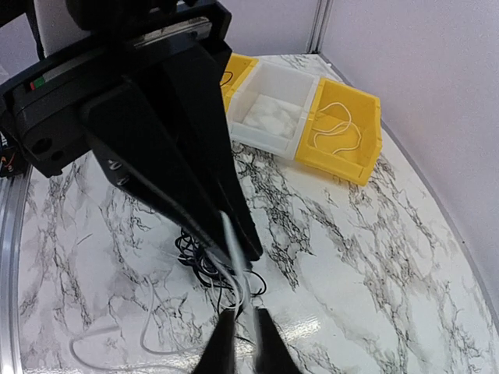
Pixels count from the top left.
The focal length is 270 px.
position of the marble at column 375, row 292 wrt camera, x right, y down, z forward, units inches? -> (7.1, 5.8, 12.4)
